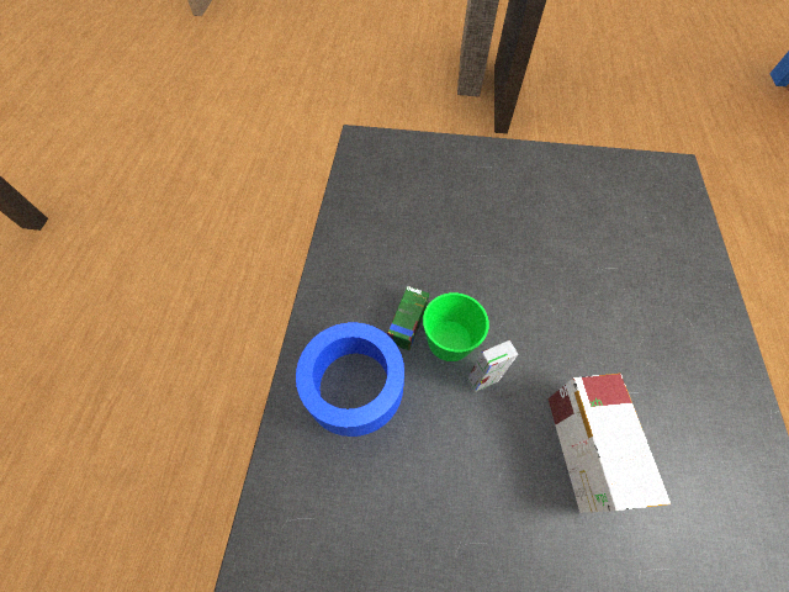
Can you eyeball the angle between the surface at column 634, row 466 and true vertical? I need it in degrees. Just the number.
90
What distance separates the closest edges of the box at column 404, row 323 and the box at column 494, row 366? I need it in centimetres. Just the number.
7.3
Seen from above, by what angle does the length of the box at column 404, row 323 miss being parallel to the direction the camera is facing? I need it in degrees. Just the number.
21
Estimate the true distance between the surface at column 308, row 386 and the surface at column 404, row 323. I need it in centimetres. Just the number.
12.6
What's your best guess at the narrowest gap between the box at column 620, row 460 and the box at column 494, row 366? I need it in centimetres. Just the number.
5.5
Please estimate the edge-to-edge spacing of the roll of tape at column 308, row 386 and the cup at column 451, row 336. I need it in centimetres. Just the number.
3.4
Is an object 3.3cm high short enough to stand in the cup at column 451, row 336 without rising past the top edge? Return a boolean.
True
